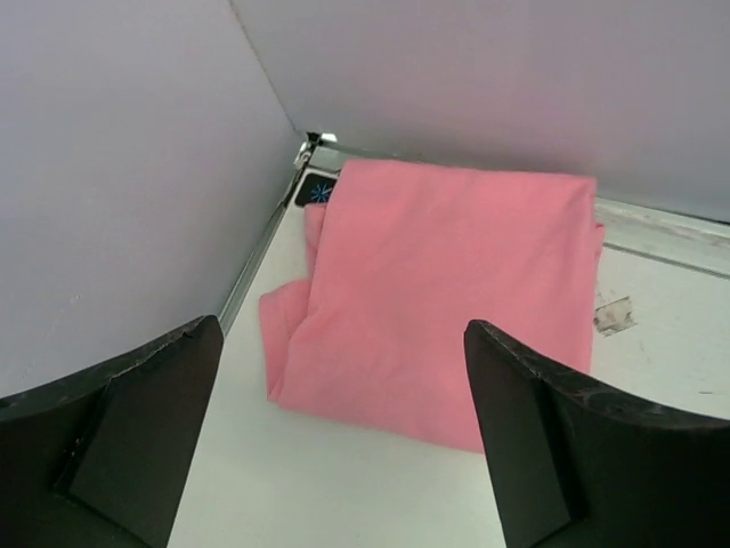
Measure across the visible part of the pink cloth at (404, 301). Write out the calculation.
True size ≈ 22.7 cm
Edge pixels: (278, 289), (591, 320)
Size in the image = √((591 − 278)² + (320 − 289)²) = 315 px
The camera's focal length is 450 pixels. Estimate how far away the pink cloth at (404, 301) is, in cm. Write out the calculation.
Depth = focal length × true size ÷ size in the image = 450 × 22.7 ÷ 315 = 32.4 cm
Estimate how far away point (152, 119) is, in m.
0.281
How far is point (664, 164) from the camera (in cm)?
29.2
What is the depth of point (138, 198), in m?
0.291
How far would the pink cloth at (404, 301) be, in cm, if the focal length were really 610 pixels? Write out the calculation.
Depth = focal length × true size ÷ size in the image = 610 × 22.7 ÷ 315 = 44.0 cm
